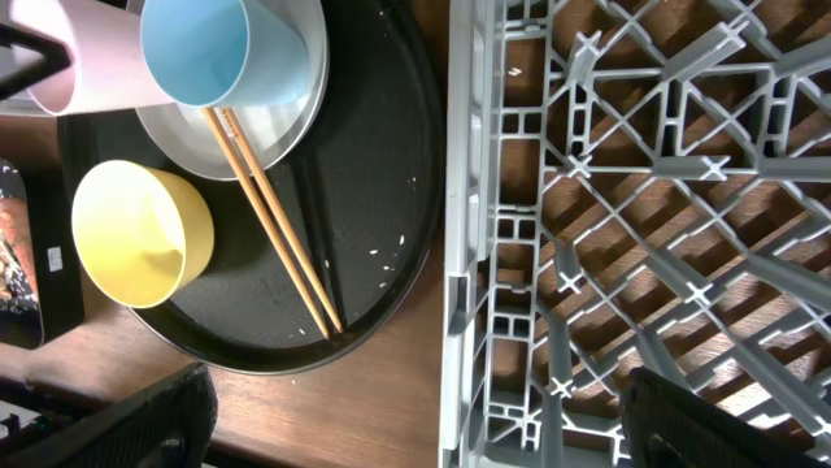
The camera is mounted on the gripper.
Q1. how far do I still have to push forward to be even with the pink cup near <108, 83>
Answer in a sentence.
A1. The approach depth from the fingertips to the pink cup near <108, 83> is about 20.8 cm.

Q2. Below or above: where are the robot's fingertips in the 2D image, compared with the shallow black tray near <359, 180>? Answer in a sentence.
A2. The robot's fingertips appear below the shallow black tray near <359, 180> in the 2D image.

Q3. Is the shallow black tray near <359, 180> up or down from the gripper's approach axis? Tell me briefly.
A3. Move the gripper down.

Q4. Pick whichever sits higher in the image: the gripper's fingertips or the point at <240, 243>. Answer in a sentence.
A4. The point at <240, 243> is higher in the image.

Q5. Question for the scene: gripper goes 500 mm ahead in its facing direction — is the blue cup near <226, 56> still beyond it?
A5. no

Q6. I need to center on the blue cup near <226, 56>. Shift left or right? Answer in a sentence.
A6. With respect to the fingers, the blue cup near <226, 56> is located on the left.

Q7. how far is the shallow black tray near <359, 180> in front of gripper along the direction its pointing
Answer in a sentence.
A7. Only counting the approach direction, the shallow black tray near <359, 180> is forward of the fingertip plane by 23.5 cm.

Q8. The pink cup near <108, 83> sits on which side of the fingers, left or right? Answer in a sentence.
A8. To grasp the pink cup near <108, 83>, the jaws have to slide left.

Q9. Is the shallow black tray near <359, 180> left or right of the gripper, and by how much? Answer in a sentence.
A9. The side-to-side move that centers the gripper on the shallow black tray near <359, 180> is 4.1 cm left.

